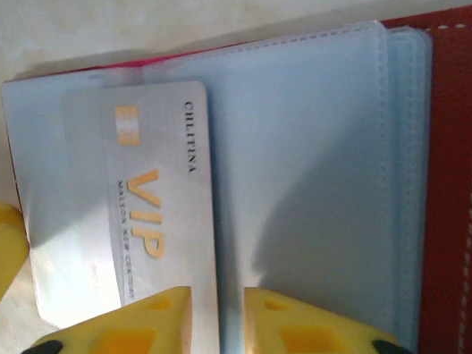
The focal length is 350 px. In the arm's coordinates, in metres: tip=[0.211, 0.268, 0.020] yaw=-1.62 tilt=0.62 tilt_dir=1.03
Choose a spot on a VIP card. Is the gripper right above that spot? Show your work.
VIP card: pixel (163, 222)
Where the gripper would land: (221, 302)
Offset right in the image ≈ -0.019 m
Offset up in the image ≈ 0.020 m
Image right, in the arm's axes = (cos(yaw), sin(yaw)) = (cos(-1.62), sin(-1.62)) = (-0.049, -0.999)
Image up, in the arm's axes = (-sin(yaw), cos(yaw)) = (0.999, -0.049)
Move = offset right × image right + offset up × image up = -0.019 × (-0.049, -0.999) + 0.020 × (0.999, -0.049) = (0.021, 0.018) m
Target = tip + move = (0.211, 0.268) + (0.021, 0.018) = (0.232, 0.286) m
Length of the move = √(0.021² + 0.018²) = 0.028 m
Lined up (within 0.02 m)? 0.028 ≥ 0.02, so no
